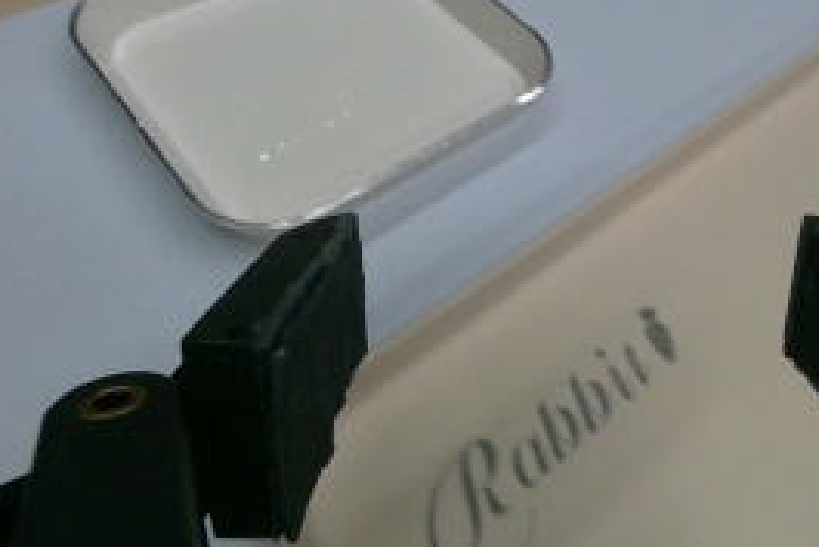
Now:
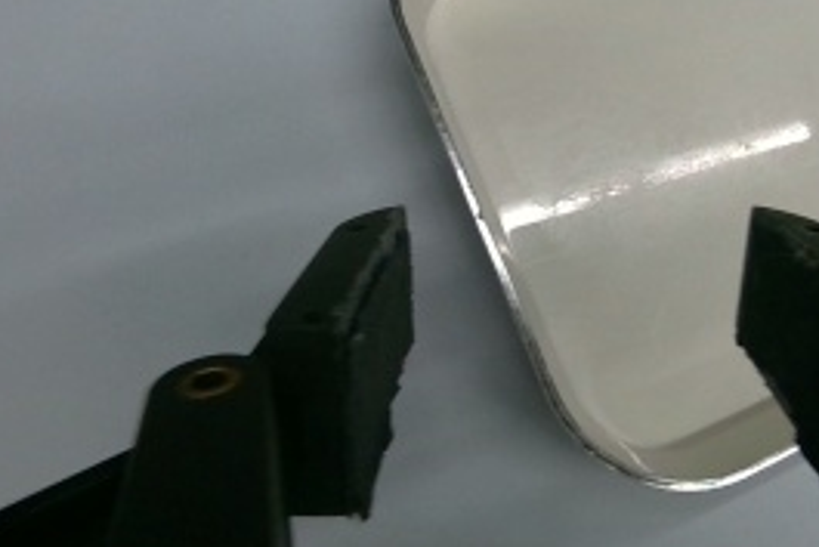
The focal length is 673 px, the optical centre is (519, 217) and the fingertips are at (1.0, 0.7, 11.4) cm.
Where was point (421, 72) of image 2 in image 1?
[107, 82]
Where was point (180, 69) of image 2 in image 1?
out of view
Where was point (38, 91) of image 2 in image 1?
out of view
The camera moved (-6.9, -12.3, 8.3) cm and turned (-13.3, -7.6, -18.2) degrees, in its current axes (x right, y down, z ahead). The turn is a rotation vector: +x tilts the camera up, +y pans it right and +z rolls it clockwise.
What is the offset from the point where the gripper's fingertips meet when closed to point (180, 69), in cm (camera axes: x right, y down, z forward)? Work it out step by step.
In image 1: out of view, so can't triangulate
Depth by eye ≈ 17.5 cm
Right of the camera = (x - centre x) · depth / focal length = (180 - 519) · 17.5 / 673 = -8.8 cm
Down from the camera = (y - centre y) · depth / focal length = (69 - 217) · 17.5 / 673 = -3.8 cm
Offset = (right, down, depth) - fingertips = (-8.8, -3.8, 17.5) - (1.0, 0.7, 11.4) = (-9.8, -4.5, 6.1) cm
Would the fingertips close on that exact spot? no
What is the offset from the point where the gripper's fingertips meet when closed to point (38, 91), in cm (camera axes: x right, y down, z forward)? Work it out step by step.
In image 1: out of view, so can't triangulate
Depth by eye ≈ 16.8 cm
Right of the camera = (x - centre x) · depth / focal length = (38 - 519) · 16.8 / 673 = -12.0 cm
Down from the camera = (y - centre y) · depth / focal length = (91 - 217) · 16.8 / 673 = -3.1 cm
Offset = (right, down, depth) - fingertips = (-12.0, -3.1, 16.8) - (1.0, 0.7, 11.4) = (-13.0, -3.8, 5.4) cm
Would the fingertips close on that exact spot? no
